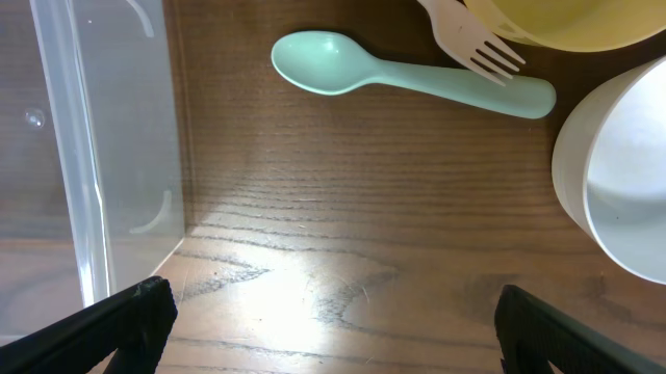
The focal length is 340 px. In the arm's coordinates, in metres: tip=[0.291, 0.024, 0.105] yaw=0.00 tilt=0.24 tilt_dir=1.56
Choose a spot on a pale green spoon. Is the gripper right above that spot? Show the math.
Pale green spoon: at (319, 58)
Spot straight below the gripper: (330, 206)
Error right in the image ≈ -0.006 m
Error up in the image ≈ 0.086 m
Image right, in the arm's axes = (cos(yaw), sin(yaw)) = (cos(0.00), sin(0.00)) = (1.000, 0.000)
Image up, in the arm's axes = (-sin(yaw), cos(yaw)) = (0.000, 1.000)
Move = error right × image right + error up × image up = -0.006 × (1.000, 0.000) + 0.086 × (0.000, 1.000) = (-0.006, 0.086) m
New position = tip + move = (0.291, 0.024) + (-0.006, 0.086) = (0.285, 0.110) m
Length of the move = √((-0.006)² + 0.086²) = 0.086 m
Lined up (within 0.02 m)? 0.086 ≥ 0.02, so no
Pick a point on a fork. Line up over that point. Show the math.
Fork: at (463, 36)
Spot straight below the gripper: (330, 206)
Error right in the image ≈ 0.072 m
Error up in the image ≈ 0.099 m
Image right, in the arm's axes = (cos(yaw), sin(yaw)) = (cos(0.00), sin(0.00)) = (1.000, 0.000)
Image up, in the arm's axes = (-sin(yaw), cos(yaw)) = (0.000, 1.000)
Move = error right × image right + error up × image up = 0.072 × (1.000, 0.000) + 0.099 × (0.000, 1.000) = (0.072, 0.099) m
New position = tip + move = (0.291, 0.024) + (0.072, 0.099) = (0.363, 0.123) m
Length of the move = √(0.072² + 0.099²) = 0.122 m
Lined up already (within 0.02 m)? 0.122 ≥ 0.02, so no
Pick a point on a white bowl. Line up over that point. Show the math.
White bowl: at (609, 155)
Spot straight below the gripper: (330, 206)
Error right in the image ≈ 0.166 m
Error up in the image ≈ 0.034 m
Image right, in the arm's axes = (cos(yaw), sin(yaw)) = (cos(0.00), sin(0.00)) = (1.000, 0.000)
Image up, in the arm's axes = (-sin(yaw), cos(yaw)) = (0.000, 1.000)
Move = error right × image right + error up × image up = 0.166 × (1.000, 0.000) + 0.034 × (0.000, 1.000) = (0.166, 0.034) m
New position = tip + move = (0.291, 0.024) + (0.166, 0.034) = (0.457, 0.058) m
Length of the move = √(0.166² + 0.034²) = 0.169 m
Lined up already (within 0.02 m)? 0.169 ≥ 0.02, so no
